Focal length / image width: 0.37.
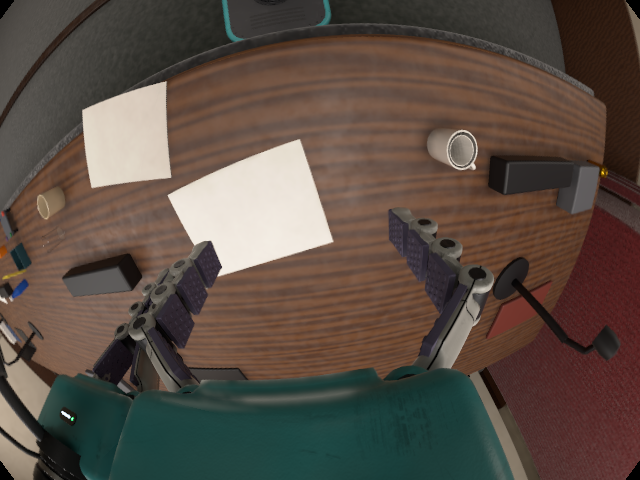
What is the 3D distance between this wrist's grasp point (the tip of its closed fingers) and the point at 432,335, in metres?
0.105

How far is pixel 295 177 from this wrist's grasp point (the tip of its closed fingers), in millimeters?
396

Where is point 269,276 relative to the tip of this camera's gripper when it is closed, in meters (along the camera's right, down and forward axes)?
(-0.130, 0.104, 0.498)

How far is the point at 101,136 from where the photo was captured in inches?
15.39

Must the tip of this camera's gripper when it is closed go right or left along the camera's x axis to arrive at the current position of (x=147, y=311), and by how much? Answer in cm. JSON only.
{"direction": "left", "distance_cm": 11.1}

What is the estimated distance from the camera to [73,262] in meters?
0.562

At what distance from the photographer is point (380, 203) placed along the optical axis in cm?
56.8

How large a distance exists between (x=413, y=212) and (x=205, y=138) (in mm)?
549

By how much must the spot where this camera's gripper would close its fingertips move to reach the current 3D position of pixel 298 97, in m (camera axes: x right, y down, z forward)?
(-0.033, -0.303, 0.284)

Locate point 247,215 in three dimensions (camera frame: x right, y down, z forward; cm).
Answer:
(-17.7, -6.0, 55.0)

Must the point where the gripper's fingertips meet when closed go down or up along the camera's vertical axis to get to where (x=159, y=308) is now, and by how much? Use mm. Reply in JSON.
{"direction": "down", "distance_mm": 33}

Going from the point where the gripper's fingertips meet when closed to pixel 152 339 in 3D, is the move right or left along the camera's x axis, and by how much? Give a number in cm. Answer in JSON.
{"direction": "left", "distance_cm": 5.4}

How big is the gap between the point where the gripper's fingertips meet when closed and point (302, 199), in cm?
40.6

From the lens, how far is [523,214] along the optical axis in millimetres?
621

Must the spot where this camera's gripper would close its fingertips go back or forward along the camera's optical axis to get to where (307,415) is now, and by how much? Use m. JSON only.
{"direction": "back", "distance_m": 0.115}

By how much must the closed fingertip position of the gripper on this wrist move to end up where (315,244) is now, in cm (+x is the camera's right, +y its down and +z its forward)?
(0.1, 1.2, 45.5)

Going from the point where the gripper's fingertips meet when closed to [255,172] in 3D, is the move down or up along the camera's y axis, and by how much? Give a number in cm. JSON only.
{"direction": "up", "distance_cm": 15.2}

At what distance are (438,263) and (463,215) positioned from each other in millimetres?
644

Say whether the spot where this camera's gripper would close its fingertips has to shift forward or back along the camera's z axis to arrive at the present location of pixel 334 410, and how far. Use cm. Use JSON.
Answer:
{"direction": "back", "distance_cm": 11.5}

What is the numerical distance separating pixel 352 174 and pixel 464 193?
338mm
